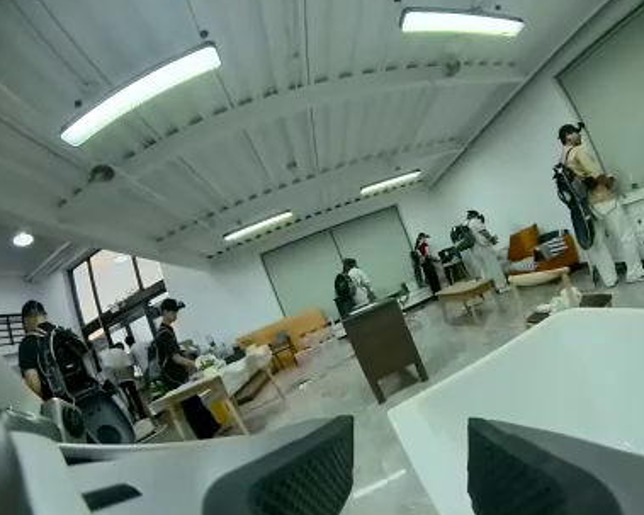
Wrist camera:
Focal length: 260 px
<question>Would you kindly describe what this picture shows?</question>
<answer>Several people in caps, some wearing backpacks, stand around a large room with furniture and long ceiling lights, seen past two dark gripper fingers and a smooth white surface.</answer>
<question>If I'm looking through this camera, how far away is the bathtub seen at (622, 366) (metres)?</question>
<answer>Roughly 0.36 metres.</answer>
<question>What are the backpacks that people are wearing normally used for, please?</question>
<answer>They are normally used for carrying things on one's back.</answer>
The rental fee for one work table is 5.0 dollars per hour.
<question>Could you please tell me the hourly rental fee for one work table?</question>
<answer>The rental fee is 5.0 dollars per hour.</answer>
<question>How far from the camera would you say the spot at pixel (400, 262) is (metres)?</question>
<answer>Roughly 4.81 metres.</answer>
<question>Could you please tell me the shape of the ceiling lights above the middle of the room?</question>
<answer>Long and narrow</answer>
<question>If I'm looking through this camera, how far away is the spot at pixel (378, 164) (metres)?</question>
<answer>Roughly 4.35 metres.</answer>
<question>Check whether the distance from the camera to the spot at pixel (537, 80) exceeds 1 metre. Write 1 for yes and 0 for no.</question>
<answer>1</answer>
